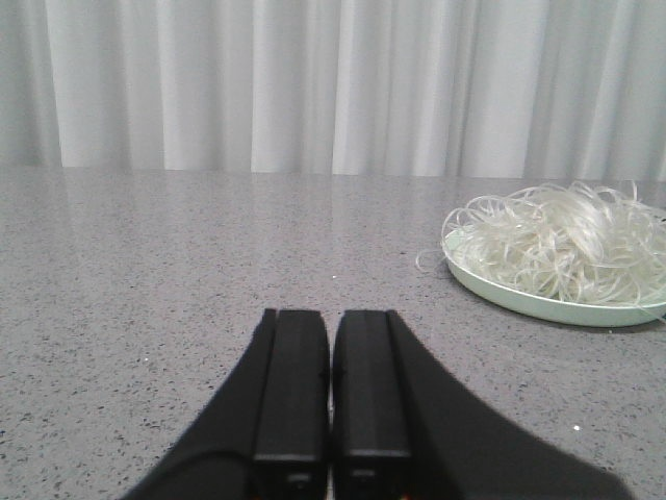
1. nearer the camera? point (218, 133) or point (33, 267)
point (33, 267)
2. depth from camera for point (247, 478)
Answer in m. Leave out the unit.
0.065
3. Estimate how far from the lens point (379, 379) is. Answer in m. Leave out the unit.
0.091
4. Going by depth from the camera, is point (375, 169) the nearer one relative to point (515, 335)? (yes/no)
No
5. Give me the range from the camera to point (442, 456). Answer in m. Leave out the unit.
0.065
